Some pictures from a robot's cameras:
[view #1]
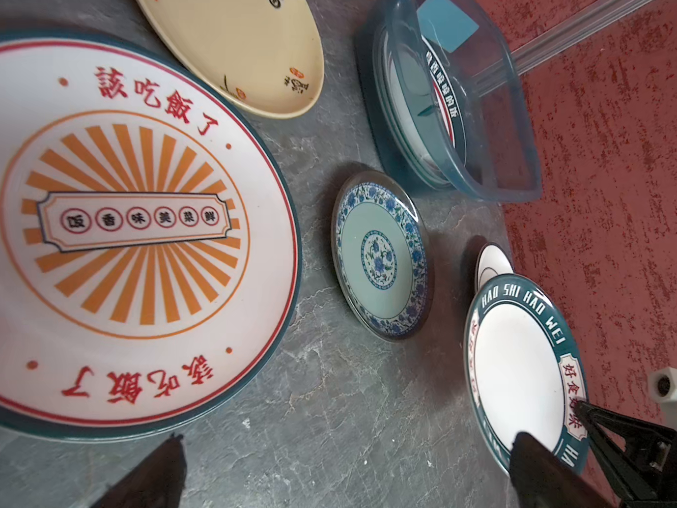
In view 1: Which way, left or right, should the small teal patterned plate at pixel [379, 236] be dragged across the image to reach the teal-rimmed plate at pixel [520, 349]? right
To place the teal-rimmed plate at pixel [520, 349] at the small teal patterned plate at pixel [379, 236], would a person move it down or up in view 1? up
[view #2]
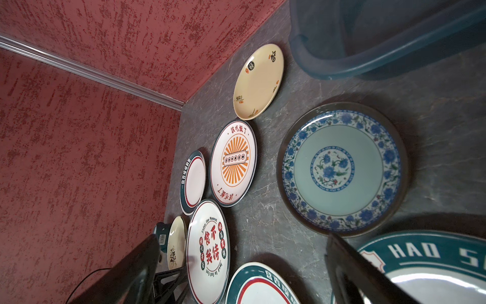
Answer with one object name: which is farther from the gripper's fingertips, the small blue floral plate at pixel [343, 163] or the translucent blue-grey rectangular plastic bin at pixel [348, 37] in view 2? translucent blue-grey rectangular plastic bin
